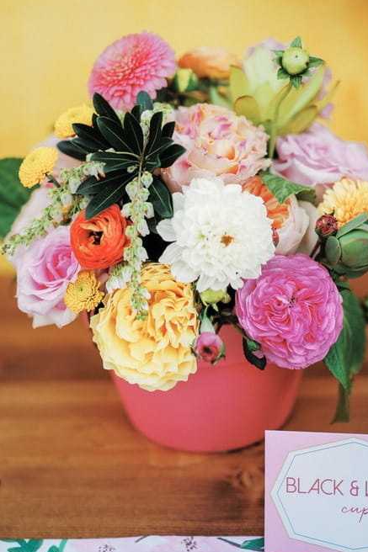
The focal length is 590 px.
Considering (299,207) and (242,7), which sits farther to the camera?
(242,7)

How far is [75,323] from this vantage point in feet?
3.74

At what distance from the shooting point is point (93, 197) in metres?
0.57

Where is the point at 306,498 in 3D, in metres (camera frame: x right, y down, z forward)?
(0.12, 0.22, 0.60)

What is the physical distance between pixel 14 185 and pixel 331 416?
0.53 metres

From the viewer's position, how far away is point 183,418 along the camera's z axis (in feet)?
2.37

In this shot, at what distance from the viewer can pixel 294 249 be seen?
0.62m

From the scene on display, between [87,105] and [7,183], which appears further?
[7,183]

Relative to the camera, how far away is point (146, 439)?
2.60ft

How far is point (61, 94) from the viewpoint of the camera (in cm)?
114

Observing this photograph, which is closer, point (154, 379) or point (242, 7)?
point (154, 379)

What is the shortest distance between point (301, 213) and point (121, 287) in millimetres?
203

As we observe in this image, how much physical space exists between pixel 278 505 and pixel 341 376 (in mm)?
159

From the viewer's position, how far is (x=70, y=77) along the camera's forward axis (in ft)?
3.70

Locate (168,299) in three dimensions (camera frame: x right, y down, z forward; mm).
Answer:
(-15, 22, 570)

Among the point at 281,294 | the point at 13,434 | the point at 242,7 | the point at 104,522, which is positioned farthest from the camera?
the point at 242,7

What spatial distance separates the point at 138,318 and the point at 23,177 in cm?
19

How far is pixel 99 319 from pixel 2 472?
11.1 inches

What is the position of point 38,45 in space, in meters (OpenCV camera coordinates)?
(-0.28, -0.45, 1.10)

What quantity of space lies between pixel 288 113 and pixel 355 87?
52cm

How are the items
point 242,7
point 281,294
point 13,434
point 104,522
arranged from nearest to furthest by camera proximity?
point 281,294
point 104,522
point 13,434
point 242,7

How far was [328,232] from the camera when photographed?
1.92 feet

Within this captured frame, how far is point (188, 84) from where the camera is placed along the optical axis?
0.71 metres
